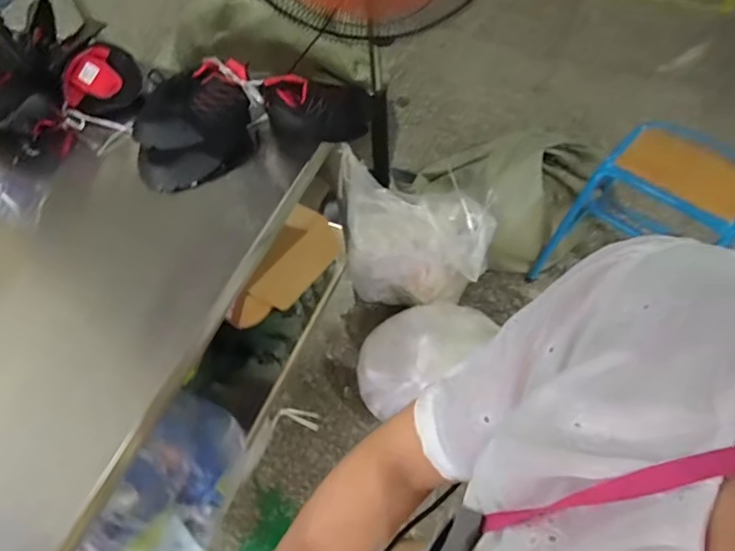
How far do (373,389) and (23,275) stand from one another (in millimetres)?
903

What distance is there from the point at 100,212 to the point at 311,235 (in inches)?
21.69

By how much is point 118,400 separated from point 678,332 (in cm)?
154.4

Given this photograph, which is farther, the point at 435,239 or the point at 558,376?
the point at 435,239

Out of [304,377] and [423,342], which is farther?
[304,377]

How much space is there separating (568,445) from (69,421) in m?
1.499

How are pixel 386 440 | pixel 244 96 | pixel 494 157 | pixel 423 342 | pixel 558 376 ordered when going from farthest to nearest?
pixel 494 157
pixel 423 342
pixel 244 96
pixel 386 440
pixel 558 376

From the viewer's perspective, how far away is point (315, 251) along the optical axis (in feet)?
3.781

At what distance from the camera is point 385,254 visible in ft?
4.218

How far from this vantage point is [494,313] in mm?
1597

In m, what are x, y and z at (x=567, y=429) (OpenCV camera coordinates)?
(0.097, 0.074, 0.245)

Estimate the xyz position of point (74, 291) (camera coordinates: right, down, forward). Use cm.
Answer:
(-76.5, 4.1, 132.4)

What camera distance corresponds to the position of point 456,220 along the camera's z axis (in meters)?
1.325

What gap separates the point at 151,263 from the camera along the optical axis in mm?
1379

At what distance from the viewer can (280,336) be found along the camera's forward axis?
115.3 centimetres

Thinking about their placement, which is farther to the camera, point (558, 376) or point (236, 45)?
point (236, 45)

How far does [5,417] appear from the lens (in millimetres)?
1288

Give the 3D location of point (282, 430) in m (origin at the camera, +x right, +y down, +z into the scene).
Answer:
(-0.238, 0.434, 1.415)

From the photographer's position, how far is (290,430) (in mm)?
1419

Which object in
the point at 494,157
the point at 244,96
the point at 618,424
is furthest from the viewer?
the point at 494,157

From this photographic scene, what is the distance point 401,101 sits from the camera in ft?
6.890

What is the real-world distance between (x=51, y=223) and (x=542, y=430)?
129.1 centimetres

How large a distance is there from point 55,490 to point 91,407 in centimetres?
22.3
